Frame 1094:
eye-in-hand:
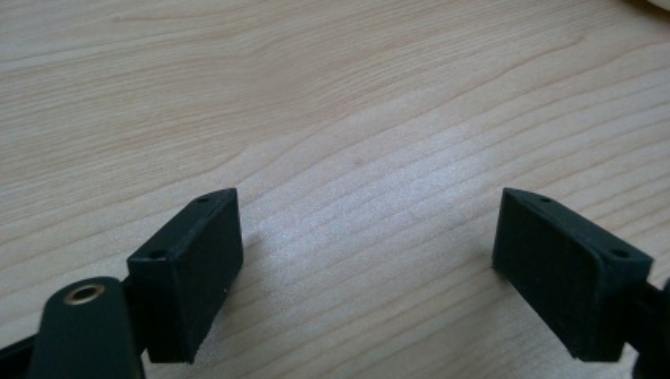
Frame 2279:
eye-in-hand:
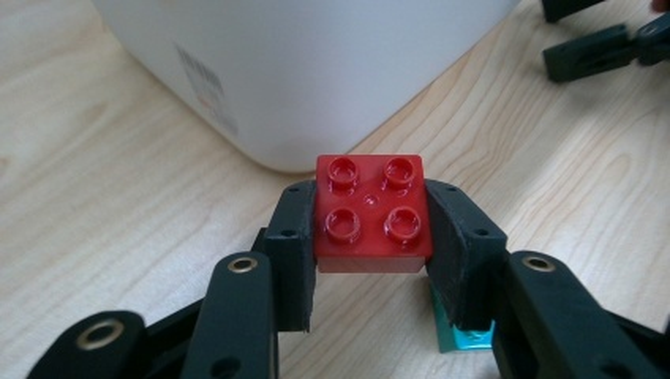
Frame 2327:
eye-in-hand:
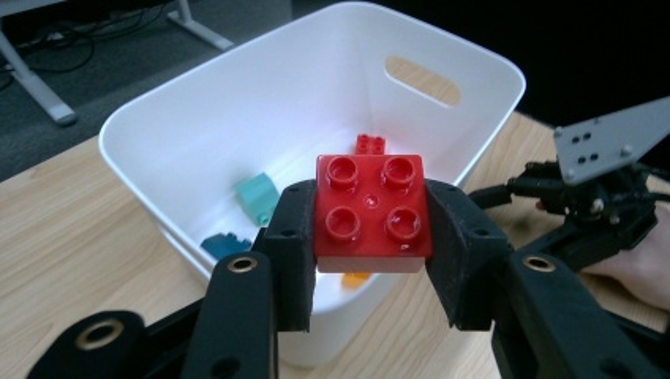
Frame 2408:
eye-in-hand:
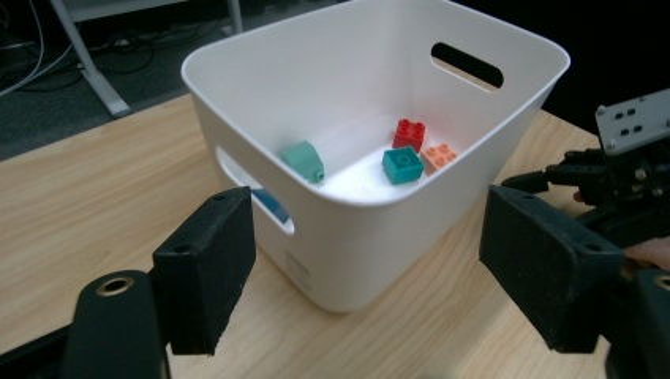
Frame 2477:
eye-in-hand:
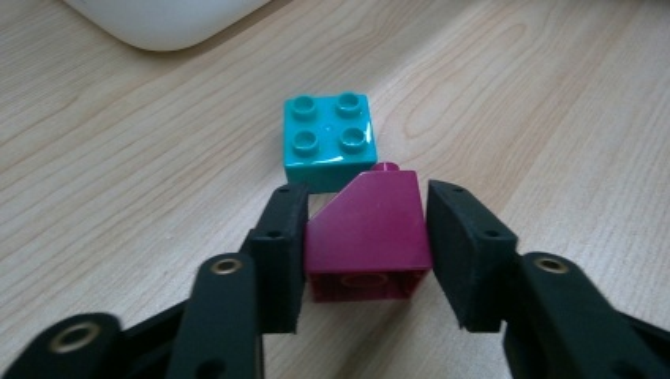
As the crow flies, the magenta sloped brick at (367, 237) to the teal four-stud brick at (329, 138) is 5.1 cm.
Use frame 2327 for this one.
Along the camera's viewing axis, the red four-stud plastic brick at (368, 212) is 9.7 cm out.
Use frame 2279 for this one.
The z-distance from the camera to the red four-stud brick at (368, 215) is 9.2 cm.
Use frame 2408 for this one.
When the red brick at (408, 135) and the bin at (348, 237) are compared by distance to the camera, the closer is the bin.
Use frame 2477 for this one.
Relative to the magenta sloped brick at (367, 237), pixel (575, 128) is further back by 6.8 cm.
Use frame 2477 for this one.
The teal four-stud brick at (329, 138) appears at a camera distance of 11.9 cm.
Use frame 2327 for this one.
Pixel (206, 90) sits 24.6 cm from the camera.
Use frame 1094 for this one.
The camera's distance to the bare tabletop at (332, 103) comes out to 13.3 cm.
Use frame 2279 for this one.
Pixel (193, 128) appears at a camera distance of 18.1 cm.
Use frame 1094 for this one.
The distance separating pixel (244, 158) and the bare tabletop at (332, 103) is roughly 4.0 cm.
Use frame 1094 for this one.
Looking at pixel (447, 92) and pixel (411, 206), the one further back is pixel (447, 92).
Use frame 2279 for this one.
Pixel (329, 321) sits 13.8 cm from the camera.
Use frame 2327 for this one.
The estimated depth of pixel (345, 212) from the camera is 9.3 cm.
